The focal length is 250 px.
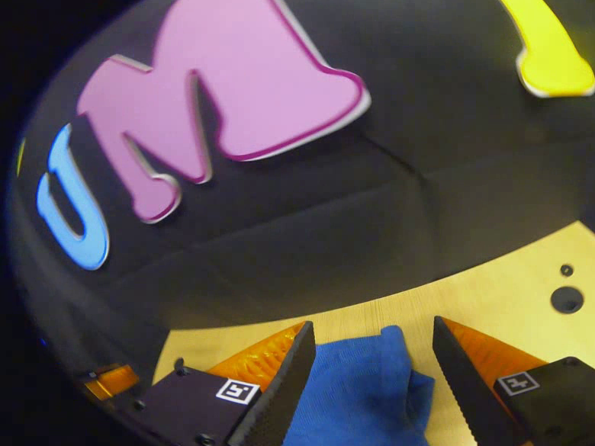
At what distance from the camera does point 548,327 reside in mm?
151

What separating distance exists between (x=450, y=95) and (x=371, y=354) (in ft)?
1.207

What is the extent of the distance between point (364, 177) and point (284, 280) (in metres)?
0.214

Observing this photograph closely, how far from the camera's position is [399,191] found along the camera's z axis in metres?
0.230

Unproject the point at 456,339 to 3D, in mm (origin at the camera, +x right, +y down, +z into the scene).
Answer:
(76, 69, 90)

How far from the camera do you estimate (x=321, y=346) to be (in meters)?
0.343

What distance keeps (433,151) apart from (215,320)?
56.3cm

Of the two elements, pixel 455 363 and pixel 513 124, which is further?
pixel 513 124

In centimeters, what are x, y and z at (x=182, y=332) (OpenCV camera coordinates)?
(-38.2, 36.2, 62.2)

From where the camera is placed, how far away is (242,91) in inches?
7.27

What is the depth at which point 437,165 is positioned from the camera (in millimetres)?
201

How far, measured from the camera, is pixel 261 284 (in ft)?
1.229

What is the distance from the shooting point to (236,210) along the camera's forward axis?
0.916 feet

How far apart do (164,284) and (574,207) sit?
0.746m

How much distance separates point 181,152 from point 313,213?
0.556 ft

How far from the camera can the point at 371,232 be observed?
0.274 metres

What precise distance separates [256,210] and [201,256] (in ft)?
0.473

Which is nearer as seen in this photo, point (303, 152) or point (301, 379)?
point (301, 379)

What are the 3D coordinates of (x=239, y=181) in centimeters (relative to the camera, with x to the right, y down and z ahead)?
(-6.3, -4.8, 25.2)

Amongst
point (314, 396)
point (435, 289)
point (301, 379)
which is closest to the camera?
point (301, 379)

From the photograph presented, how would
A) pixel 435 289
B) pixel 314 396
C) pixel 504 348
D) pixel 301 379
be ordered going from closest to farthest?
pixel 504 348, pixel 301 379, pixel 314 396, pixel 435 289

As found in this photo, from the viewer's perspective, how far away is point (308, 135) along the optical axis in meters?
0.206

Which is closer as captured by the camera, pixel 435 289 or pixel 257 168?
pixel 257 168
